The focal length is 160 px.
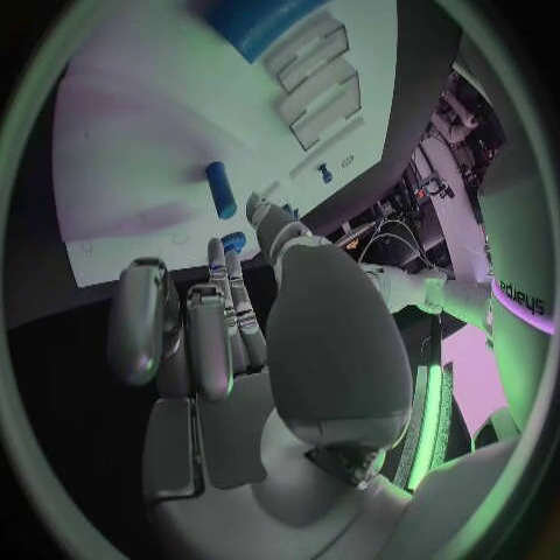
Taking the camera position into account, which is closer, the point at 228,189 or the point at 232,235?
the point at 228,189

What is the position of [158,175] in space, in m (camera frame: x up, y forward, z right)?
(0.068, 0.096, -0.096)

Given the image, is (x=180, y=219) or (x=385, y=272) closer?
(x=180, y=219)

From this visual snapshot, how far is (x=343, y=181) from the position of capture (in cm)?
26.9

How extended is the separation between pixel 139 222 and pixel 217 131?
4.21 inches

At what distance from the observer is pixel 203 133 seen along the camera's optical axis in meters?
0.091

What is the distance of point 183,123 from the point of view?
76 mm

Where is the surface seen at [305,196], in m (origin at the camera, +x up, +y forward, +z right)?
(0.116, 0.255, 0.051)

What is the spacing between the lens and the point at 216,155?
0.378 feet

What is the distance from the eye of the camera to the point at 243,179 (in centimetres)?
15.9

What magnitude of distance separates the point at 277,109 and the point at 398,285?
42.7 centimetres

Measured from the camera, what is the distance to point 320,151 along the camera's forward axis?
16.3 cm

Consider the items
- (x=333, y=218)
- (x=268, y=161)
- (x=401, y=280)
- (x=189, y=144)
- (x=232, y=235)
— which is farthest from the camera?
(x=333, y=218)

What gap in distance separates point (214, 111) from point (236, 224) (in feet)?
0.530

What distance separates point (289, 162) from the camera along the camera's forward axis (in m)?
0.168

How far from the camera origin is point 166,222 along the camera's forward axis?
147 mm

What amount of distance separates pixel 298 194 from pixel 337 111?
13.6 cm

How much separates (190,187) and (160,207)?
0.115ft

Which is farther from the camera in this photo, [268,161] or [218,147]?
[268,161]

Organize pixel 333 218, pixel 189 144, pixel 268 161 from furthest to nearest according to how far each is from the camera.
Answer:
pixel 333 218, pixel 268 161, pixel 189 144

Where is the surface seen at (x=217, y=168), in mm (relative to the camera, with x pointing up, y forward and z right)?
(74, 112, -48)

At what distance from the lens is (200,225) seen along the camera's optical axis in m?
0.190

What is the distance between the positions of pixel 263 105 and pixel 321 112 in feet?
0.171
